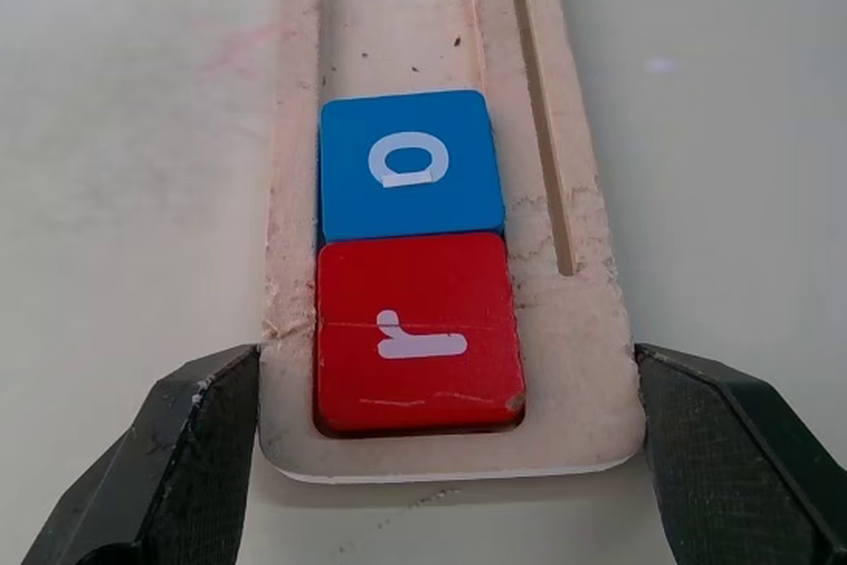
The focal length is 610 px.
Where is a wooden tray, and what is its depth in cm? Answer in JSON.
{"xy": [405, 17], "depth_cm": 12.9}
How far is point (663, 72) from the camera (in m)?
0.127
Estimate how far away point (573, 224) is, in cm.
10.4
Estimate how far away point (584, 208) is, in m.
0.105
